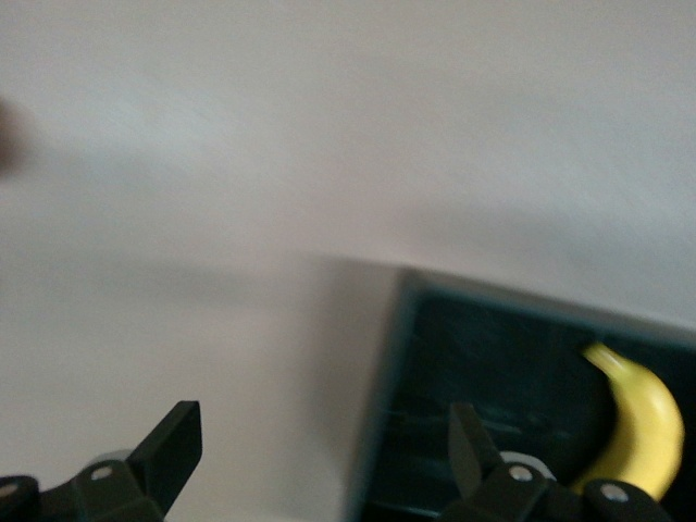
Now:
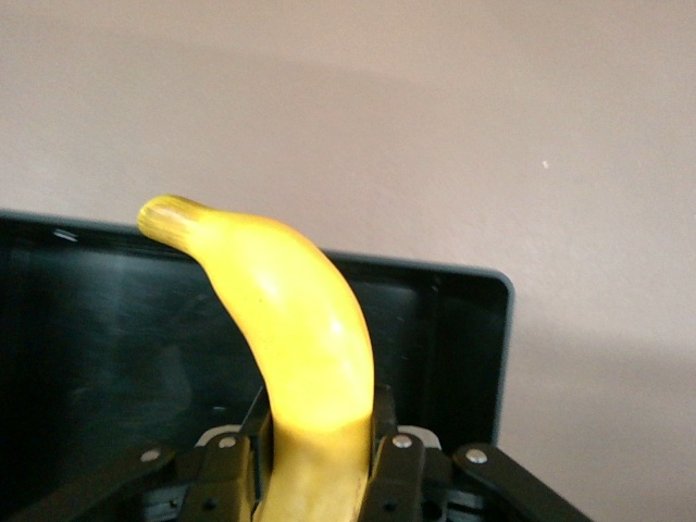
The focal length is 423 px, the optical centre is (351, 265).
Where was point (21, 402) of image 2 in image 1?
[388, 415]
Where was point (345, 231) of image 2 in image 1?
[665, 282]
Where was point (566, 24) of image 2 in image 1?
out of view
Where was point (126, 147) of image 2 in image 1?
[478, 208]
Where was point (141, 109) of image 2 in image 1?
[493, 172]
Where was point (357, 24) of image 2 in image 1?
out of view
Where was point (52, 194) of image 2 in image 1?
[413, 251]
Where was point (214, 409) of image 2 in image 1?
[536, 425]
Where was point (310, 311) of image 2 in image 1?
out of view
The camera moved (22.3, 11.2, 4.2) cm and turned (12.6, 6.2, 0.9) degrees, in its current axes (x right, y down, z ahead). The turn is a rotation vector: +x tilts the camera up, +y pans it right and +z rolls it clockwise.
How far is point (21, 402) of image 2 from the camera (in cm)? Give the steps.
Match in image 1: (388, 415)
Lens distortion: small
Without the rotation = (388, 415) rotated by (-12.6, -6.2, -0.9) degrees = (347, 529)
Shift in x = 347 − 21 = 326 px
Pixels from centre = 347 − 351 = -4 px
Depth = (focal length × move right − pixels from centre × move ahead) ÷ shift = (423 × 22.3 − (-4) × 4.2) ÷ 326 = (9432.9 − (-16.8)) ÷ 326 = 9449.7 ÷ 326 = 29.0 cm
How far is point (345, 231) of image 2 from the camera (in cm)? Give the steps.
Match in image 1: (665, 282)
Lens distortion: small
Without the rotation = (665, 282) rotated by (-12.6, -6.2, -0.9) degrees = (608, 369)
Shift in x = 608 − 345 = 263 px
Pixels from centre = 608 − 351 = 257 px
Depth = (focal length × move right − pixels from centre × move ahead) ÷ shift = (423 × 22.3 − 257 × 4.2) ÷ 263 = (9432.9 − 1079.4) ÷ 263 = 8353.5 ÷ 263 = 31.8 cm
